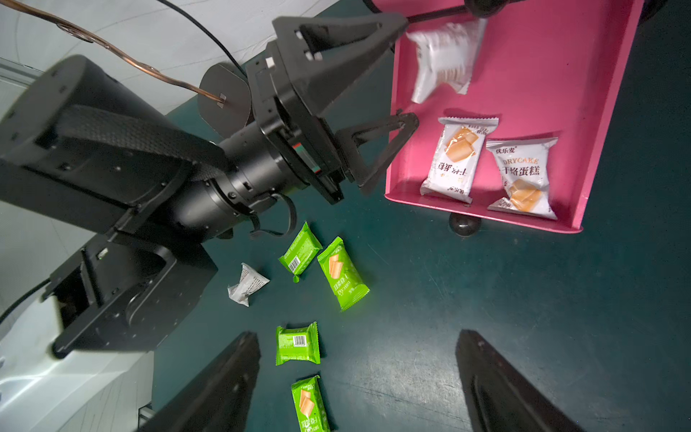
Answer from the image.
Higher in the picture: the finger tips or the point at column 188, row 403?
The finger tips.
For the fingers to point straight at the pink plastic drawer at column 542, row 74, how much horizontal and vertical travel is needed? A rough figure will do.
16 centimeters right and 9 centimeters up.
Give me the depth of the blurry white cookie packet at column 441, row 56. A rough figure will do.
20 centimeters.
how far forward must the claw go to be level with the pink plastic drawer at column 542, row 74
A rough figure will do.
18 centimeters.
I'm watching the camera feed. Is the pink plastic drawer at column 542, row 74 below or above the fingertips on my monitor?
Above.
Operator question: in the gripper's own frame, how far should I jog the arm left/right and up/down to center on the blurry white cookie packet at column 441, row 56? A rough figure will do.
7 centimeters right and 10 centimeters up.
